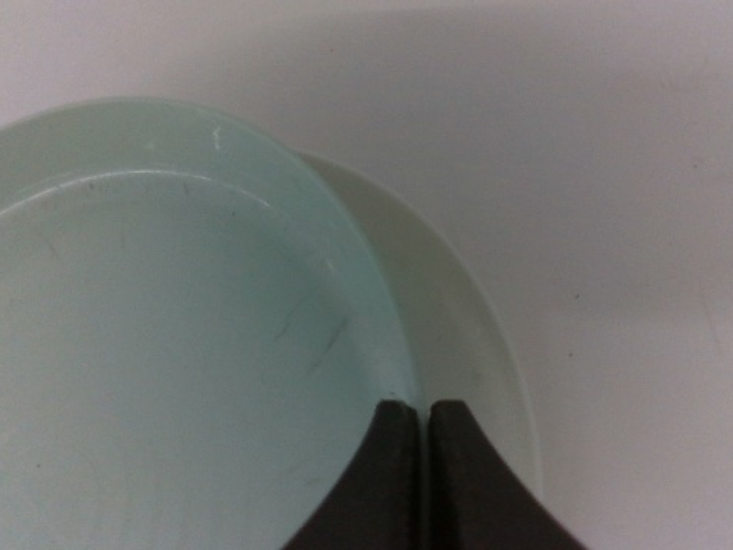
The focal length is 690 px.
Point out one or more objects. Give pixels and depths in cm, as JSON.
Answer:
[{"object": "mint bowl", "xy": [109, 336], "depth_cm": 16.5}]

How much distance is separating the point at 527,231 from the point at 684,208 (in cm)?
4.1

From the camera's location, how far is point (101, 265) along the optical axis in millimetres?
171

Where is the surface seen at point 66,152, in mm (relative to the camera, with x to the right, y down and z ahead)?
(-78, -32, 183)

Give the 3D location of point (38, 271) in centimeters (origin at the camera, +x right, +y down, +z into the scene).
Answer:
(-8.2, -0.1, 17.5)

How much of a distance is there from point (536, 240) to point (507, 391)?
0.04 m

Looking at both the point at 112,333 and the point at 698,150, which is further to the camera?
the point at 698,150

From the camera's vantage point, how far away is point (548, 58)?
20.2cm

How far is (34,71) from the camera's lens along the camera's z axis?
24.2 centimetres

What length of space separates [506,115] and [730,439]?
10.5 centimetres

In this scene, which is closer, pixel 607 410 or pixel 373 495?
pixel 373 495

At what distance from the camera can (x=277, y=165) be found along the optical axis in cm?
19.4

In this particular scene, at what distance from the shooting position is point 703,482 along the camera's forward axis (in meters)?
0.17

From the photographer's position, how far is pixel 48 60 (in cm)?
24.2

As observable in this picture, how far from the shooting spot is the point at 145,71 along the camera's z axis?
0.758 feet

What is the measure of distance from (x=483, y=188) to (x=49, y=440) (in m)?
0.13

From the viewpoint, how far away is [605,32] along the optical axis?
0.20 metres

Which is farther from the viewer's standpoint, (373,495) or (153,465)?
(153,465)
